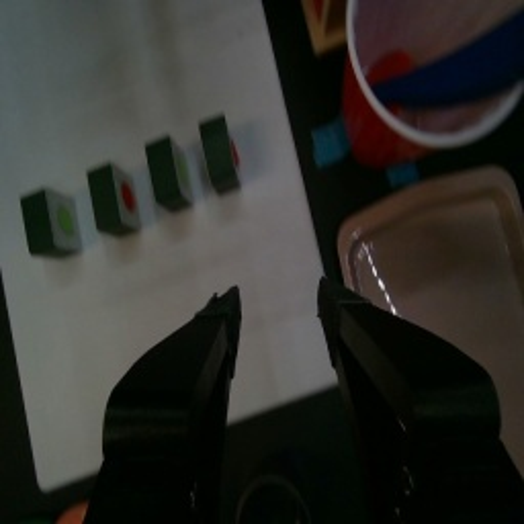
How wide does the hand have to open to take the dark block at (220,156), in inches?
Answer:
Around 0.9 in.
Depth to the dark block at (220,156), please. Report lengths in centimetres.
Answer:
Around 24.4 cm.
